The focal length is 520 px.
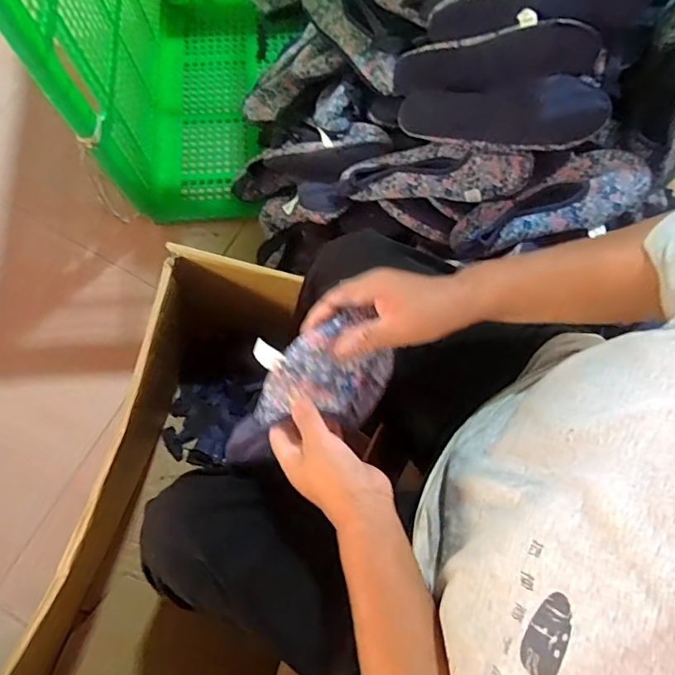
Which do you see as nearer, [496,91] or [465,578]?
[465,578]

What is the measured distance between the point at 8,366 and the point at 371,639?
893 mm

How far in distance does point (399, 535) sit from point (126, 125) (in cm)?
81.7

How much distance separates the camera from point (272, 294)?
2.469ft

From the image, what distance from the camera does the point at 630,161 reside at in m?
0.70

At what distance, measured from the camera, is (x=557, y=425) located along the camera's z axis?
1.205ft

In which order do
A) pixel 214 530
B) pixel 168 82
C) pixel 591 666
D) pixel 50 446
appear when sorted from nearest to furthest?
pixel 591 666
pixel 214 530
pixel 50 446
pixel 168 82

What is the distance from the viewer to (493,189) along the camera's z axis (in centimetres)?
72.2

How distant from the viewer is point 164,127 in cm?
107.9

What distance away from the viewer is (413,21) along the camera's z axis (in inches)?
32.62

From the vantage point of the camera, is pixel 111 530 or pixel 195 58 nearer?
pixel 111 530

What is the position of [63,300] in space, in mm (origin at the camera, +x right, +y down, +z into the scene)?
(-531, -71, 1009)

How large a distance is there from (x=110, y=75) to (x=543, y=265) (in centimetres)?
76.7

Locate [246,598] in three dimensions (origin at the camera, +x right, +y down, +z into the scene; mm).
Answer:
(-82, 236, 471)

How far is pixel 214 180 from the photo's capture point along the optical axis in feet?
3.45

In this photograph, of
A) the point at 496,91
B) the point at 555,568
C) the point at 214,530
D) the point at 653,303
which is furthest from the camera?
the point at 496,91

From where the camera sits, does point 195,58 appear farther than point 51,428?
Yes

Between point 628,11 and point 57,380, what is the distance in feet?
3.54

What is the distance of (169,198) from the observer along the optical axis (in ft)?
3.33

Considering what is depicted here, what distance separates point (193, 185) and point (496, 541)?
3.024 feet

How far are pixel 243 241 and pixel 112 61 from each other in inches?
14.51

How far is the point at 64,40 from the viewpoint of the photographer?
71.5cm

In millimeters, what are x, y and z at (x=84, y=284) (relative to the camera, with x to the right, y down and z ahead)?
(-493, -104, 1017)
